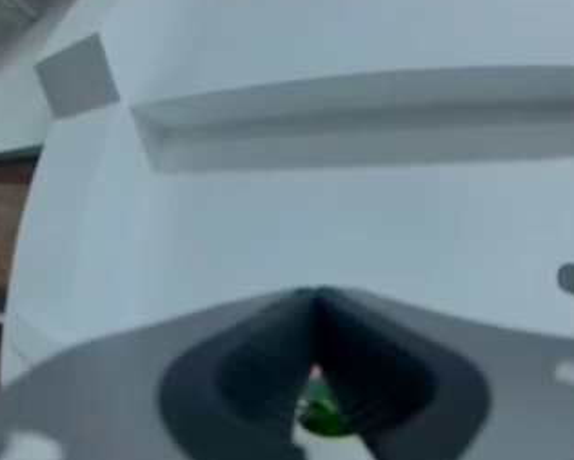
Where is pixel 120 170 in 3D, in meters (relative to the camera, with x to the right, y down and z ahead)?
(-0.454, -0.141, 0.681)

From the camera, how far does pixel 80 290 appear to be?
596 millimetres

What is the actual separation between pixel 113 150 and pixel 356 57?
2.152 ft

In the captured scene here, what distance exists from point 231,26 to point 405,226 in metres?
0.688

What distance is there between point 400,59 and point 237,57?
0.392 m

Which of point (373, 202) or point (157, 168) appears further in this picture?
point (157, 168)

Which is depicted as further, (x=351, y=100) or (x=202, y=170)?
(x=202, y=170)

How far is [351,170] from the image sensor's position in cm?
61.5

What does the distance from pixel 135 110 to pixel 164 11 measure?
1.250 feet

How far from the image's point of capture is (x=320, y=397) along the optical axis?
40.9cm

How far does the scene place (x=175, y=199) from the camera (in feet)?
2.484

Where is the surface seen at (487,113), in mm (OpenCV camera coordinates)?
(493, -260, 523)

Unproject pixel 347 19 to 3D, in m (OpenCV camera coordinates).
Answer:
(0.138, -0.485, 0.500)

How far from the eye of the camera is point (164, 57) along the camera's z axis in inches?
26.15

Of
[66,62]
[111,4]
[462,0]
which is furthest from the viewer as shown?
[66,62]

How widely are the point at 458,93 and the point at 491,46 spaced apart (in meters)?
0.131

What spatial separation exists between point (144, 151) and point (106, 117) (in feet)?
0.485

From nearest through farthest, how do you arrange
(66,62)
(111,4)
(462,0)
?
(462,0), (111,4), (66,62)

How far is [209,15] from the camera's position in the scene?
64.5 cm

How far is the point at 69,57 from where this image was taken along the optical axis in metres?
0.592

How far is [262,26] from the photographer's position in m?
0.572

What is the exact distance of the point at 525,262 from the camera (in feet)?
1.553

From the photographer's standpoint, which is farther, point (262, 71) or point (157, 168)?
point (157, 168)
